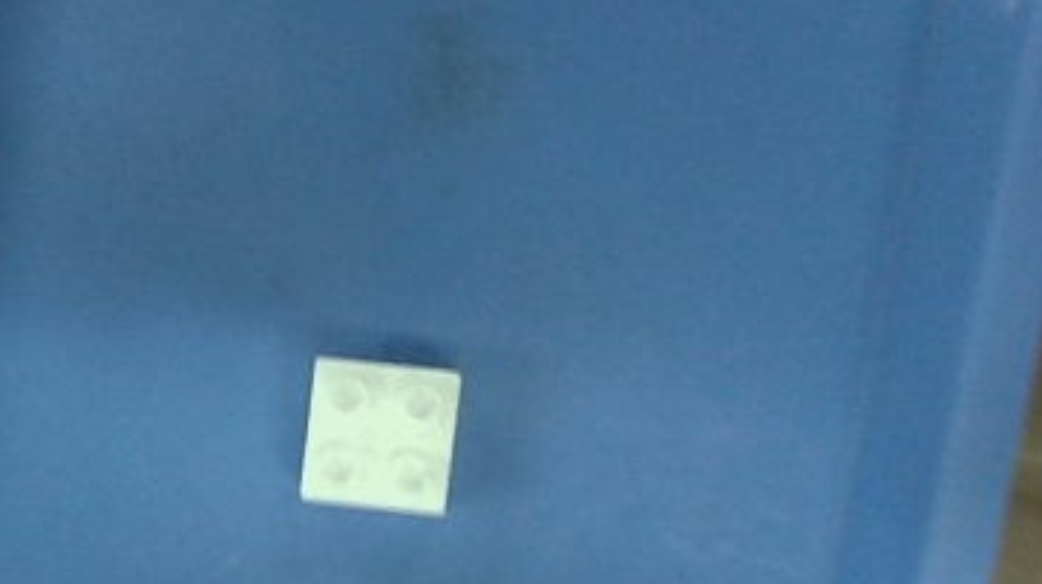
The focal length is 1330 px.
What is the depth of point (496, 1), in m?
0.32
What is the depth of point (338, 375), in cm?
31.1
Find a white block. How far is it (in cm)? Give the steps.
Location: (381, 418)
Opposite edges: (309, 428), (452, 444)
Size in pixels = sqrt((452 - 309)^2 + (444 - 428)^2) = 144 px
Real size ≈ 3.4 cm
Depth = focal length * real size / size in pixels = 1330 * 3.4 / 144 = 31.4 cm
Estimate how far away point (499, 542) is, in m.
0.33
